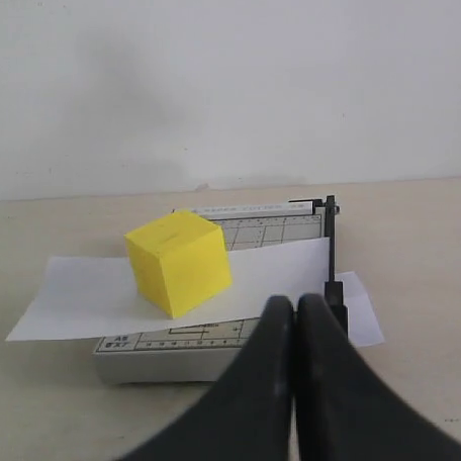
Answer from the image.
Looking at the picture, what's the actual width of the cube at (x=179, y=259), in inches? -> 3.5 in
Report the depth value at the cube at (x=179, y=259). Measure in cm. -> 40.2 cm
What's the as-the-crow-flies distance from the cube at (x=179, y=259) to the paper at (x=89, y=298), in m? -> 0.114 m
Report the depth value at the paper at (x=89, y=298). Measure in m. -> 0.453 m
